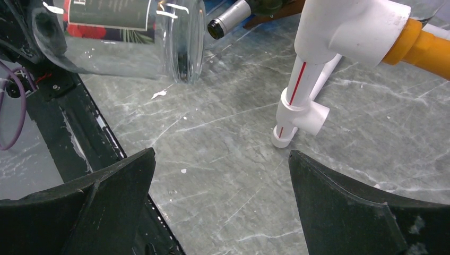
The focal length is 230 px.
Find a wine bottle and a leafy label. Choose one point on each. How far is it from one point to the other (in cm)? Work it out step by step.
Wine bottle: at (230, 18), depth ≈ 34.3 cm
Leafy label: at (122, 14), depth ≈ 19.6 cm
Difference across the image ≈ 11.4 cm
Depth difference = 34.3 - 19.6 = 14.7 cm
Total distance = √(difference across the image² + depth difference²) = √(11.4² + 14.7²) = 18.6 cm
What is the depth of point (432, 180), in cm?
38.0
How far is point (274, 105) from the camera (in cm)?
45.6
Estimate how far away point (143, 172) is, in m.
0.133
